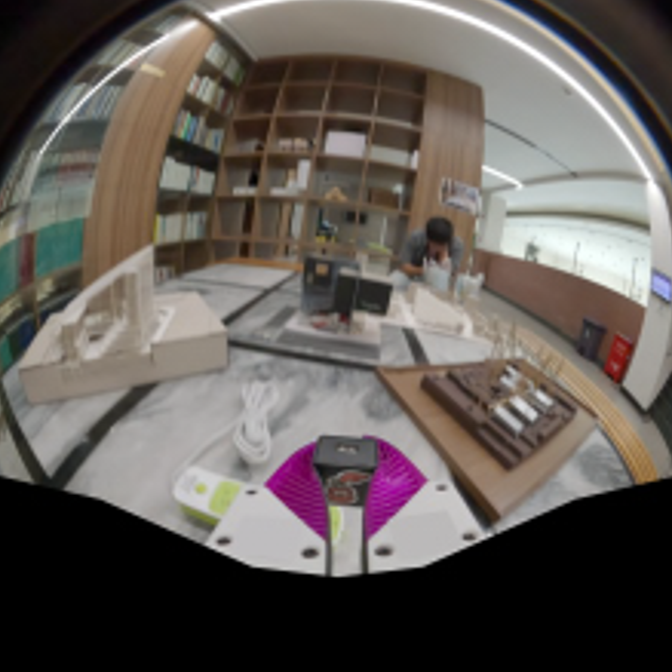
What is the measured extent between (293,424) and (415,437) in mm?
214

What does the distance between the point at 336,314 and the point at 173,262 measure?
90.83 inches

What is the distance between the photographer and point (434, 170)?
231.6cm

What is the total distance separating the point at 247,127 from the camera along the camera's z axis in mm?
2401

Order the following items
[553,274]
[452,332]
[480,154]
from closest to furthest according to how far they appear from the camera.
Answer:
[452,332] → [480,154] → [553,274]

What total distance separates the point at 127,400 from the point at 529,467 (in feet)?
2.479

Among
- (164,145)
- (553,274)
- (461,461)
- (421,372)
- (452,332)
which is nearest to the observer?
(461,461)

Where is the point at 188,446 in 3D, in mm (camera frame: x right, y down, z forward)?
(-221, 166, 334)

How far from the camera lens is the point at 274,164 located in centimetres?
270.5

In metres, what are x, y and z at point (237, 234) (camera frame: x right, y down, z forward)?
(-1.308, -1.344, 3.231)

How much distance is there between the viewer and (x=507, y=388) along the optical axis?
0.540 metres

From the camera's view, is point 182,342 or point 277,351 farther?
point 277,351

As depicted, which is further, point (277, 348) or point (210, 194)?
point (210, 194)

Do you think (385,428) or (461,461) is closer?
(461,461)

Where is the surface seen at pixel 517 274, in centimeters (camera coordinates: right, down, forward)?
(436.6, -147.5, 527.6)

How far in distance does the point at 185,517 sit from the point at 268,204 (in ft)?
11.204

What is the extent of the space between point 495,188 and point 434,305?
23.382 ft

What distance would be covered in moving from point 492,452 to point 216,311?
2.908ft

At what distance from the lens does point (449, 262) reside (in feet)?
5.366

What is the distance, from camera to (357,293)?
73.2 centimetres

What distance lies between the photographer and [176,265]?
2.345 m

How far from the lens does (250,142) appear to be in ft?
9.395

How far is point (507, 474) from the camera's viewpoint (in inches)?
13.32
